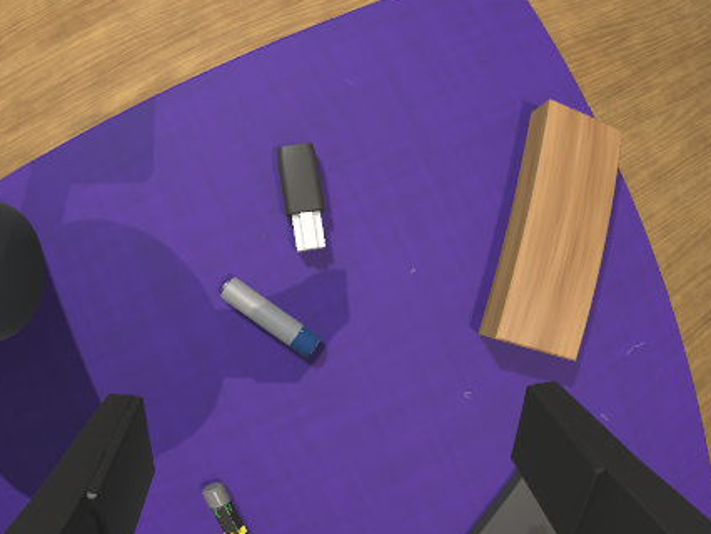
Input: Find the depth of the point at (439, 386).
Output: 21.8 cm
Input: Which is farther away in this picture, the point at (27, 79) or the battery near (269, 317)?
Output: the point at (27, 79)
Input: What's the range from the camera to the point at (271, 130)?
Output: 21.3 cm
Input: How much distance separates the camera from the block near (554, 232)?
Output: 20.3 cm
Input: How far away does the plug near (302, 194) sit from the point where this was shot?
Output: 20.2 cm
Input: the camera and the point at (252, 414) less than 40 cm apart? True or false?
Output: true
